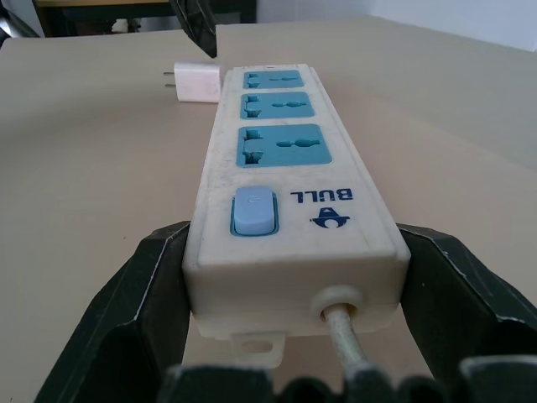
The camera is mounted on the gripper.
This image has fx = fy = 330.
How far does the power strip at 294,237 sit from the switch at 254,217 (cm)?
1.1

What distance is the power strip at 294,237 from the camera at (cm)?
8.0

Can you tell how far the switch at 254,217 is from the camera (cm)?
8.3

